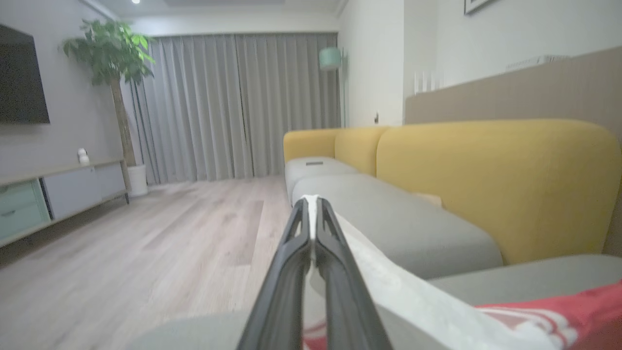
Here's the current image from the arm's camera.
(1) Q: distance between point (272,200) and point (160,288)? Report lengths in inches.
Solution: approx. 54.8 inches
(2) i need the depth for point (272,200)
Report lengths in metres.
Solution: approx. 2.391 metres
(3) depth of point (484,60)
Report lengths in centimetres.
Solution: approx. 139.0 centimetres
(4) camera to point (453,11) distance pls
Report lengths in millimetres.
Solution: approx. 1587 millimetres
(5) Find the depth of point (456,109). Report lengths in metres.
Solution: approx. 1.319 metres
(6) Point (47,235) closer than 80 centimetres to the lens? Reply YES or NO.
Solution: NO
